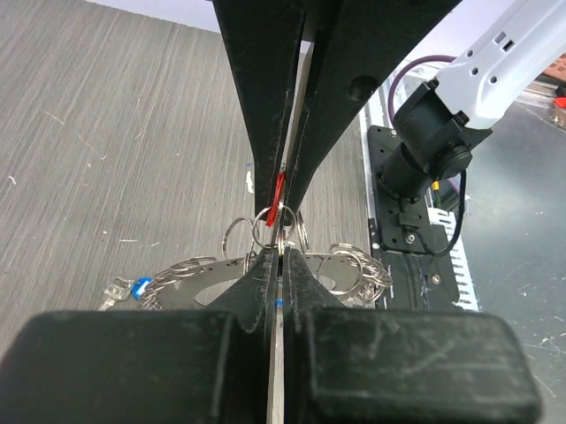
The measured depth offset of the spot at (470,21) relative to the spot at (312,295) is four hundred ninety-five millimetres.
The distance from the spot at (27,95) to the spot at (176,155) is one hundred ninety-two millimetres.
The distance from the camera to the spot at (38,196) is three hundred fifty-three millimetres.
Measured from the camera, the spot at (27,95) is four hundred eleven millimetres away.
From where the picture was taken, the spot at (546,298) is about four hundred thirty-one millimetres away.
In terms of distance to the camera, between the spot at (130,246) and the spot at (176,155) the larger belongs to the spot at (176,155).
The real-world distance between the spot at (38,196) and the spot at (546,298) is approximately six hundred two millimetres.
